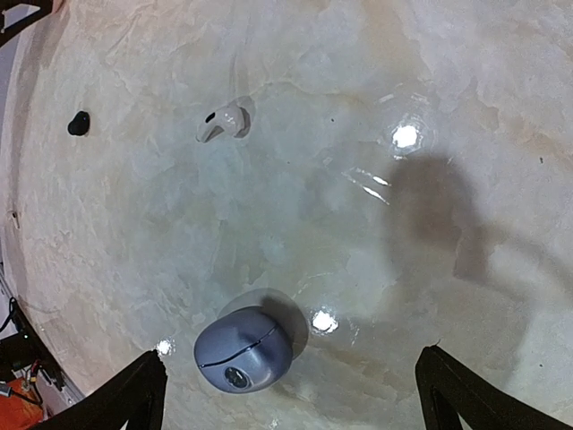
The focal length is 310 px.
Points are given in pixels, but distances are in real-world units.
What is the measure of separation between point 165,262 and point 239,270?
0.062 m

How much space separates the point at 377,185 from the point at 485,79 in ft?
0.236

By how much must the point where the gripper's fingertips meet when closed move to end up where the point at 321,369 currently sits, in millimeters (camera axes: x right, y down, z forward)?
(18, 37, 66)

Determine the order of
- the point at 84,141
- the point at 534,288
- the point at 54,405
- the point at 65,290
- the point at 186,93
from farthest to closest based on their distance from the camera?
the point at 54,405 → the point at 65,290 → the point at 84,141 → the point at 186,93 → the point at 534,288

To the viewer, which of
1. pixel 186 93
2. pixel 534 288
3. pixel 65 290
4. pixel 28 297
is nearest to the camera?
pixel 534 288

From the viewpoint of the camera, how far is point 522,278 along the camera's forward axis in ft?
0.364

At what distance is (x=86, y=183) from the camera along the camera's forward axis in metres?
0.229

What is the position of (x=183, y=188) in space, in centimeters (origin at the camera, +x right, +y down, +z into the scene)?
(-6.4, -1.5, 18.1)

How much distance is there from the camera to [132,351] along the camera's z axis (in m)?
0.238

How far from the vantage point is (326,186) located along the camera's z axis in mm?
145

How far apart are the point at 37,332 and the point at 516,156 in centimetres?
64.7

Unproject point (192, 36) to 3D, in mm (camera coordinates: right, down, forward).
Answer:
(-60, -112, 164)

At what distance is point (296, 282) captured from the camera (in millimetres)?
158

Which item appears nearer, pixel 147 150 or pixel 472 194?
pixel 472 194

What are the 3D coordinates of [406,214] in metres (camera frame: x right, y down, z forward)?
(0.054, 0.000, 0.131)

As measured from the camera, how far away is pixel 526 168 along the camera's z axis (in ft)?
0.345

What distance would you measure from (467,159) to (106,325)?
0.318 m

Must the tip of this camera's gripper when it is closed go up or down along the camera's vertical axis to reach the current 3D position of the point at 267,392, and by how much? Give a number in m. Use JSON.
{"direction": "down", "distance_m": 0.066}

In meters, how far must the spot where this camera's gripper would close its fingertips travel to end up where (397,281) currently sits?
0.070

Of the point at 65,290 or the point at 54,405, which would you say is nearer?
the point at 65,290

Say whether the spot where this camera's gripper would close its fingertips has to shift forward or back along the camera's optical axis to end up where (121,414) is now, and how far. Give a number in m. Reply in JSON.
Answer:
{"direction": "back", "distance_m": 0.031}

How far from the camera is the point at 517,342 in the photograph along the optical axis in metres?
0.114

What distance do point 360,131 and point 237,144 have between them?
0.066 m

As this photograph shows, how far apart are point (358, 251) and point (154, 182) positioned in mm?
138

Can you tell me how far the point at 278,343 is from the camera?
14.8 cm

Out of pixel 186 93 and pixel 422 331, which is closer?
pixel 422 331

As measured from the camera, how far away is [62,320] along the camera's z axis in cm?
30.5
